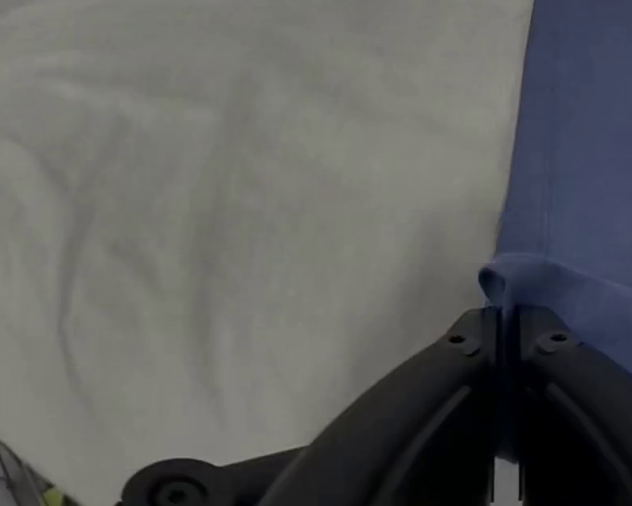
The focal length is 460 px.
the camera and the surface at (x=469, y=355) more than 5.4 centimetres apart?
Yes.

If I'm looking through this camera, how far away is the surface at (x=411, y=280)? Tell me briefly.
Roughly 20.0 centimetres.

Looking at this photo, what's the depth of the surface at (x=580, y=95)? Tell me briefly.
Estimated at 20.4 centimetres.

